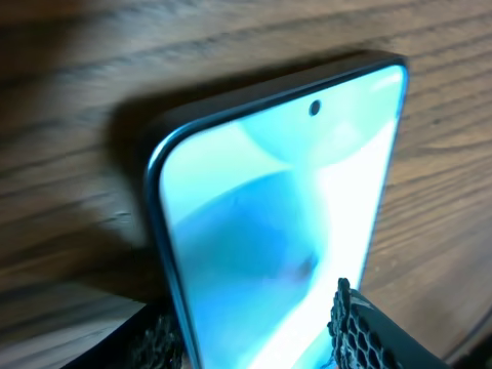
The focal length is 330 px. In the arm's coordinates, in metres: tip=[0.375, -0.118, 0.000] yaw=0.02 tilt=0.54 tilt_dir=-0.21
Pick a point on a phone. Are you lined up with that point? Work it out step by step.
Phone: pixel (270, 157)
Going straight down, the gripper lands at: (256, 298)
Gap right in the image ~ 0.003 m
Gap up in the image ~ 0.045 m
Image right, in the arm's axes = (cos(yaw), sin(yaw)) = (cos(0.02), sin(0.02)) = (1.000, 0.020)
Image up, in the arm's axes = (-sin(yaw), cos(yaw)) = (-0.020, 1.000)
Move = gap right * image right + gap up * image up = 0.003 * (1.000, 0.020) + 0.045 * (-0.020, 1.000) = (0.002, 0.045) m
Goal = tip + move = (0.375, -0.118) + (0.002, 0.045) = (0.377, -0.073) m
Distance to move = sqrt(0.002**2 + 0.045**2) = 0.045 m
Lined up (within 0.02 m)? 0.045 >= 0.02, so no
